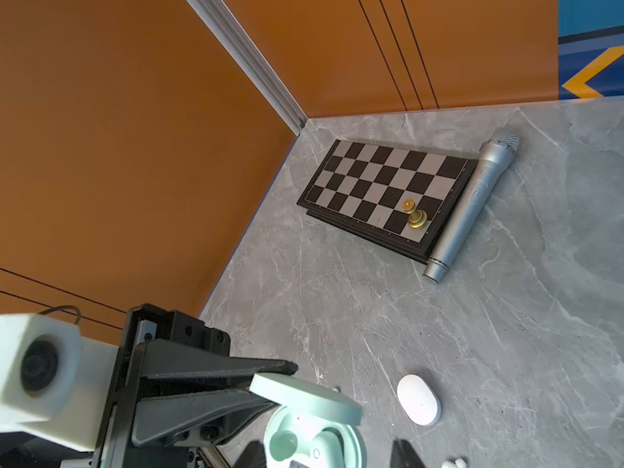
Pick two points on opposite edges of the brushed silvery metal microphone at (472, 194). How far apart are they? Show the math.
Real size ≈ 23.0 cm
Endpoints: (425, 275), (511, 129)
Apparent size = √((511 − 425)² + (275 − 129)²) = 169 px
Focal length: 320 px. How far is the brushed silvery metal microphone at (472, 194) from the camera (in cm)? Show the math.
Depth = focal length × real size ÷ apparent size = 320 × 23.0 ÷ 169 = 43.6 cm
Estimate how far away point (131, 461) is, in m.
0.158
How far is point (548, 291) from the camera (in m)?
0.386
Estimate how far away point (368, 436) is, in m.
0.438
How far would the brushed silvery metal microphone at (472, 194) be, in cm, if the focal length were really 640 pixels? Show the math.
Depth = focal length × real size ÷ apparent size = 640 × 23.0 ÷ 169 = 87.1 cm
